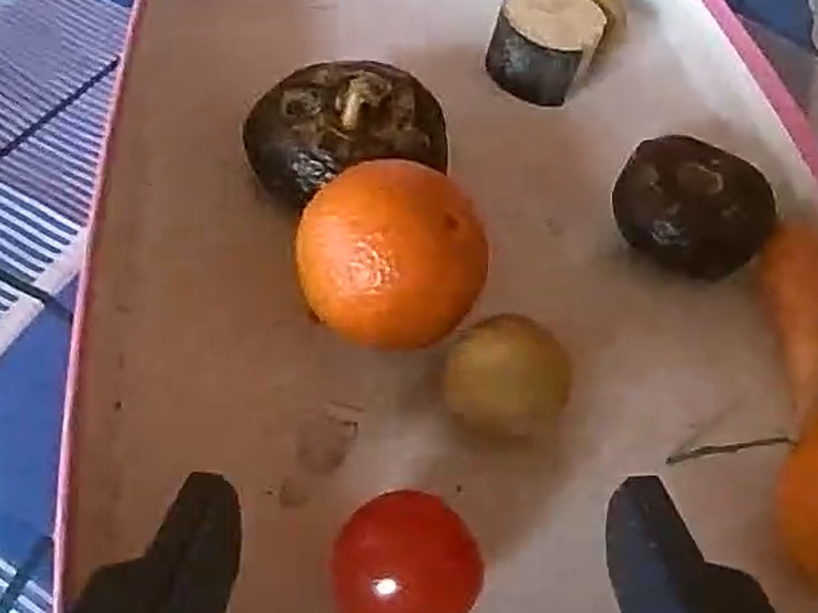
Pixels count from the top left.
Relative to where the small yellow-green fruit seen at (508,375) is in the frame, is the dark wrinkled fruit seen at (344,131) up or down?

Up.

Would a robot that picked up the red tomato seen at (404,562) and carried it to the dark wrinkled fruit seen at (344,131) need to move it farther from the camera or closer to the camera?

Farther.

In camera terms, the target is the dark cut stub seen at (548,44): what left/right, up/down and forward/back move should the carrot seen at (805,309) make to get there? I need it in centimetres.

6.0 centimeters left, 7.5 centimeters up and 3.8 centimeters forward.

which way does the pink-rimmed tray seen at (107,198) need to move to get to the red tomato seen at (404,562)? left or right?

Right.

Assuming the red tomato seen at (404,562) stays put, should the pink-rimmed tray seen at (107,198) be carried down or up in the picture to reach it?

Down.

